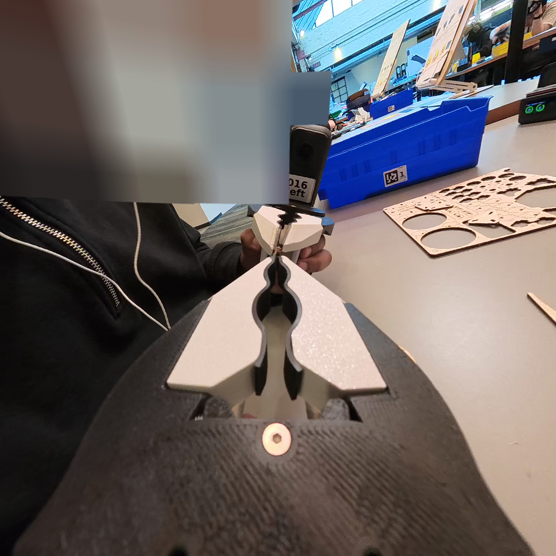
Distance of the spot at pixel (153, 378) from the lens? No need to be exact.
roughly 7 cm

What's the camera's distance to the cut-out wooden sheet located at (481, 210)? No need to be exact.
roughly 30 cm

The black zipped jacket located at (75, 270) closer than 11 cm to the lens? (yes/no)
no

